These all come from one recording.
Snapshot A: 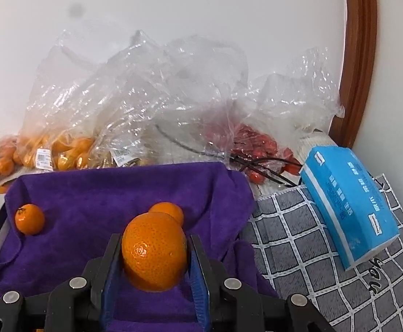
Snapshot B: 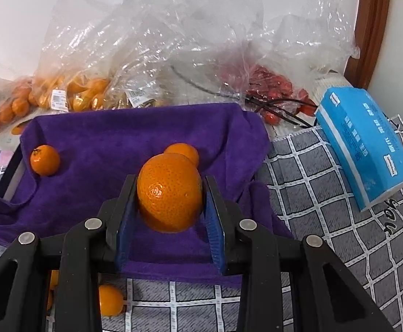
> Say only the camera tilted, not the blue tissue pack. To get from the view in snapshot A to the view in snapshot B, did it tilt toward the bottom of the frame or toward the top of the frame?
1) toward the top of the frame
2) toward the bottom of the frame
2
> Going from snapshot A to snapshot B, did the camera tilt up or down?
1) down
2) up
1
